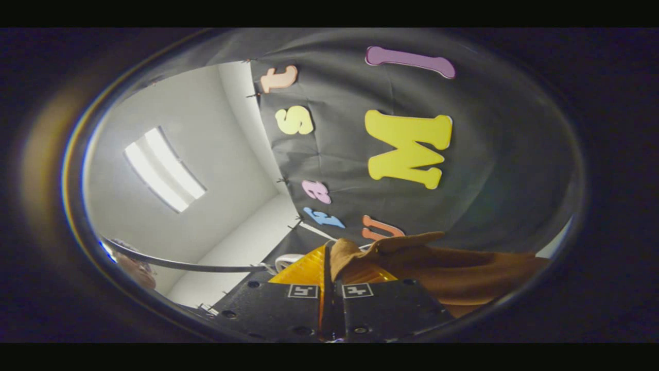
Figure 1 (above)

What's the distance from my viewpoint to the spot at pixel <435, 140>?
0.345 meters

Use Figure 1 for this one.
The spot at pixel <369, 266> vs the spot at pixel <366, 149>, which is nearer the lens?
The spot at pixel <369, 266>

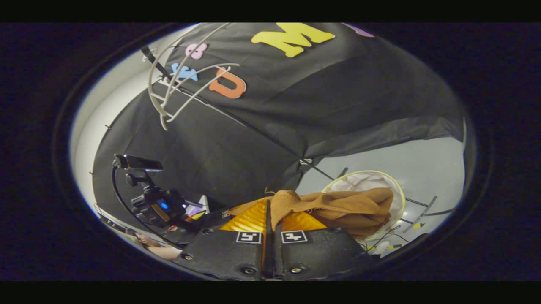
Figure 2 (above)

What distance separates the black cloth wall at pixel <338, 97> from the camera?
0.623 meters

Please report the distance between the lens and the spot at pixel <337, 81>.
0.520 meters

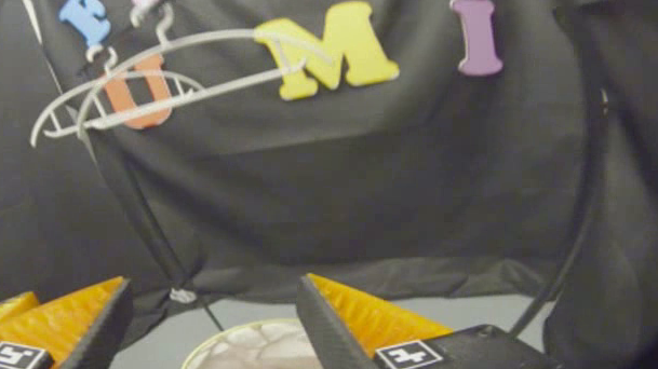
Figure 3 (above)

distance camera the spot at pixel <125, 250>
1.051 meters

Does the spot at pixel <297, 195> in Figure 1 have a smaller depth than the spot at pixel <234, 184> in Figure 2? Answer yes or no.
Yes

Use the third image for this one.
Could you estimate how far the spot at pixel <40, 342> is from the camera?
0.059 meters

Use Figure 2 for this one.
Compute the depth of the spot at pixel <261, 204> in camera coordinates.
0.141 meters

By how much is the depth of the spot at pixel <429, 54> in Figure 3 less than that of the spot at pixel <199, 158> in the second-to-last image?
0.429 meters

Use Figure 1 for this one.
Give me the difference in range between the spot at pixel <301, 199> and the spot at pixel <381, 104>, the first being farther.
0.684 meters

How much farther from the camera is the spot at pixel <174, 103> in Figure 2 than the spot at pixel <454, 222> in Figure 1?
0.157 meters

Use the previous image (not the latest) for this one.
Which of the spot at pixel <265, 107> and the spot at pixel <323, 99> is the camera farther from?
The spot at pixel <265, 107>

